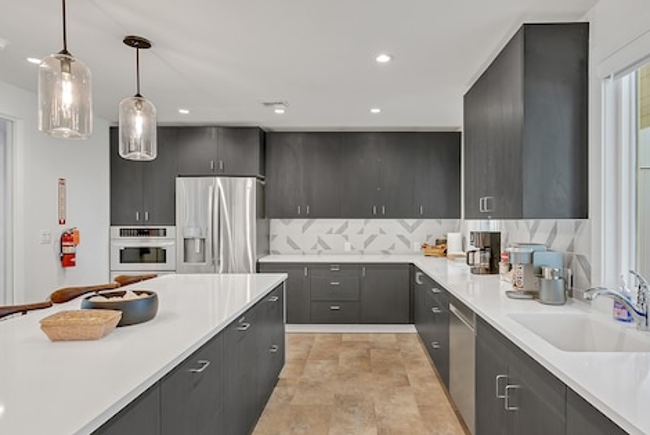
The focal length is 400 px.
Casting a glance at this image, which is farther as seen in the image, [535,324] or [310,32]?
[310,32]

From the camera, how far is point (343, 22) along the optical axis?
2.38 m

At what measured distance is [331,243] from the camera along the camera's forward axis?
567 centimetres

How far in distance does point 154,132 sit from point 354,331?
335 cm

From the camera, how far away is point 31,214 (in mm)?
4117

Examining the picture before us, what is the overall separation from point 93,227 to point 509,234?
4646 mm

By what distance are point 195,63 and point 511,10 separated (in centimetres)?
220

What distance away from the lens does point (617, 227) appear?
2.02 metres

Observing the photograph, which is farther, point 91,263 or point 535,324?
point 91,263

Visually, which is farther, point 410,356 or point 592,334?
point 410,356

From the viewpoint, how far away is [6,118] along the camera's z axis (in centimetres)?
386

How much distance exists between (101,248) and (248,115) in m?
2.46

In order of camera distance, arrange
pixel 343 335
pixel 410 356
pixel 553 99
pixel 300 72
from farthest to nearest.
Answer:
pixel 343 335, pixel 410 356, pixel 300 72, pixel 553 99

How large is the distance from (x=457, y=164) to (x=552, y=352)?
4.09 meters

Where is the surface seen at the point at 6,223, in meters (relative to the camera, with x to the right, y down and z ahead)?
(-2.97, 0.06, 4.02)

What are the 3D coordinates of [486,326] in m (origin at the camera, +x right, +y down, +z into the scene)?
(0.85, 0.57, 2.05)

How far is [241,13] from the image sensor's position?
2315 mm

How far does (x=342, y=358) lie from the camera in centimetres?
400

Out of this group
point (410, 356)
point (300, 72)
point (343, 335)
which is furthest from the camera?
point (343, 335)

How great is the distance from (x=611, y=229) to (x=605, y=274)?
246 millimetres

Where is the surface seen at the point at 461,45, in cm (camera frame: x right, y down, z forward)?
(91, -114, 261)

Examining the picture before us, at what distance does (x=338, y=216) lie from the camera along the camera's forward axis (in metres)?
5.35

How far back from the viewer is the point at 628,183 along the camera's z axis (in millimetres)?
2006
